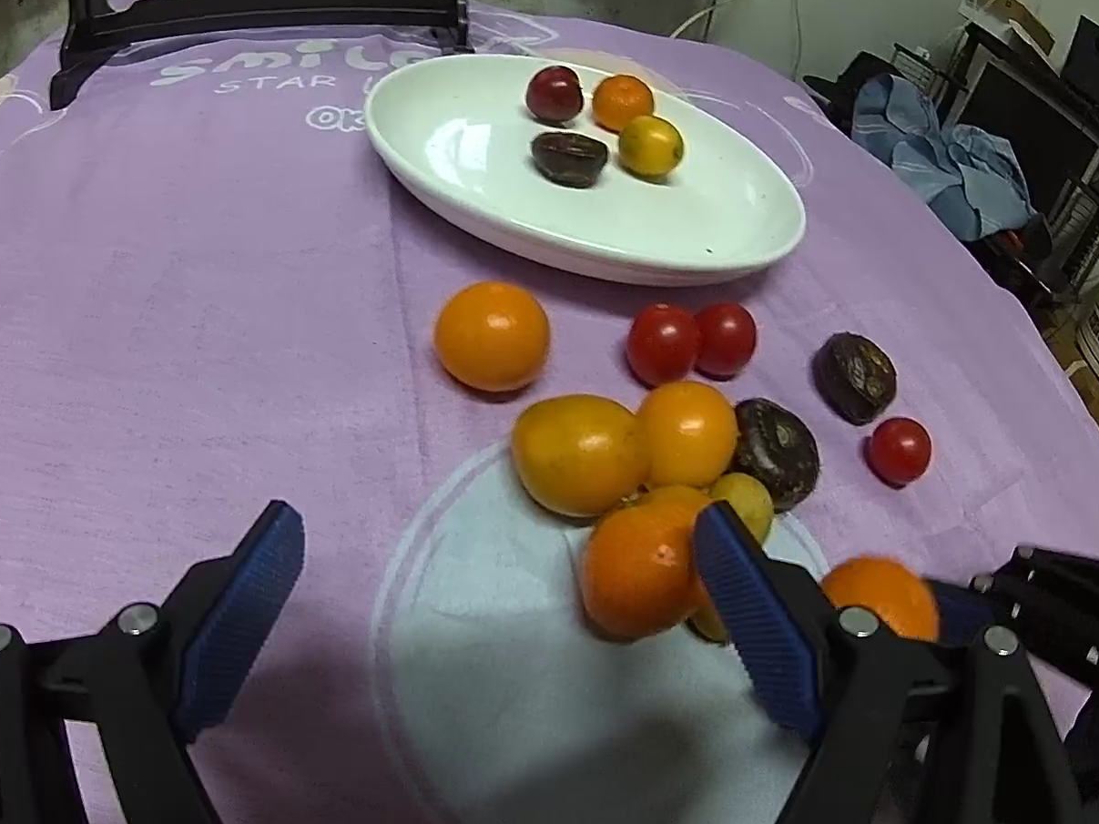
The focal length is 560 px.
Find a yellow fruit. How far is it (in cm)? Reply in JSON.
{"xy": [579, 452], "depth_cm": 14.8}
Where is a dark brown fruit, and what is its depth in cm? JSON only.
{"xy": [777, 452], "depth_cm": 17.3}
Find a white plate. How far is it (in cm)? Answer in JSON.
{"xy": [448, 123], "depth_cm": 32.1}
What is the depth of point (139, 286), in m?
0.196
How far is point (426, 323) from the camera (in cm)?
21.1
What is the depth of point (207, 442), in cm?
15.9
